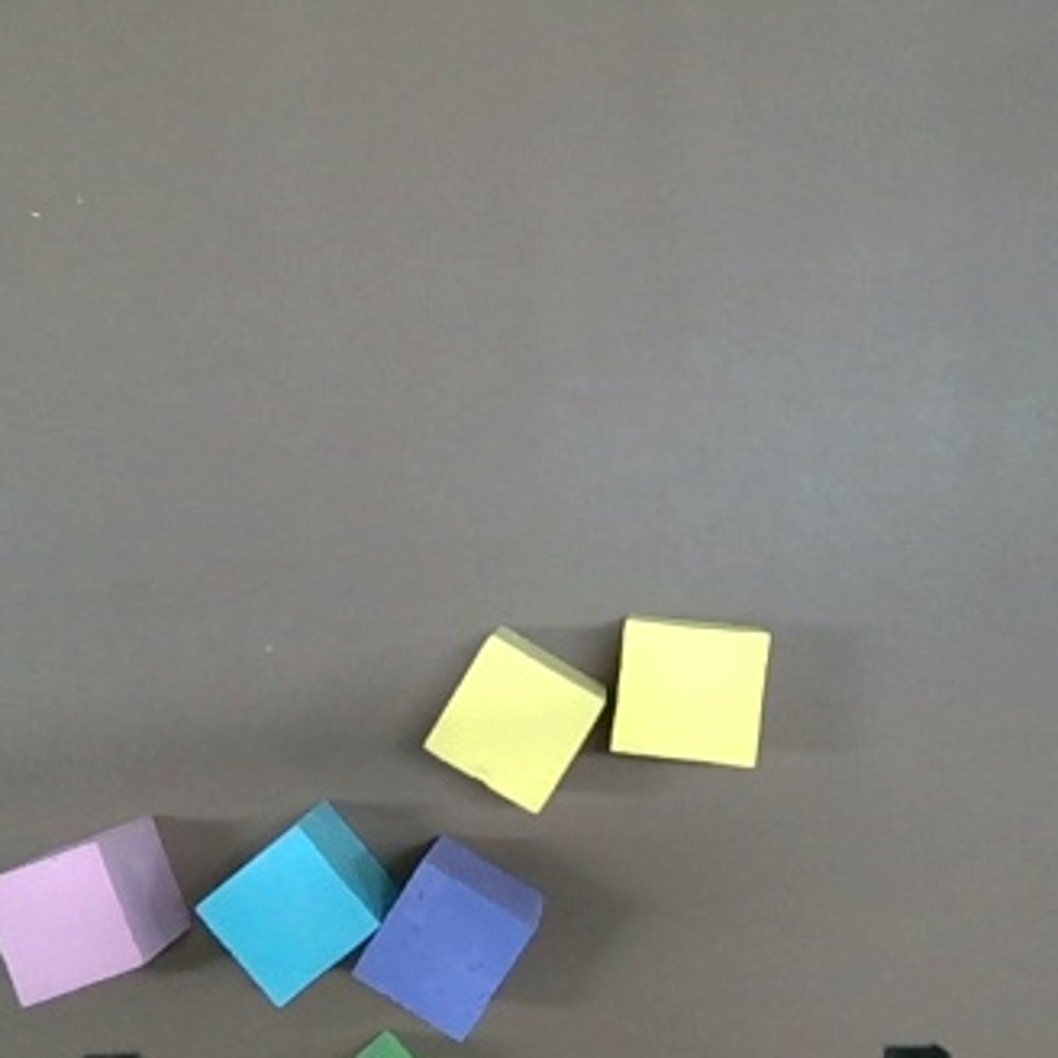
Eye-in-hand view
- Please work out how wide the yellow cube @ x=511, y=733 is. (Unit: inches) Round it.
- 2 inches
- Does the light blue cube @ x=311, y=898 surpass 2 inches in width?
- yes
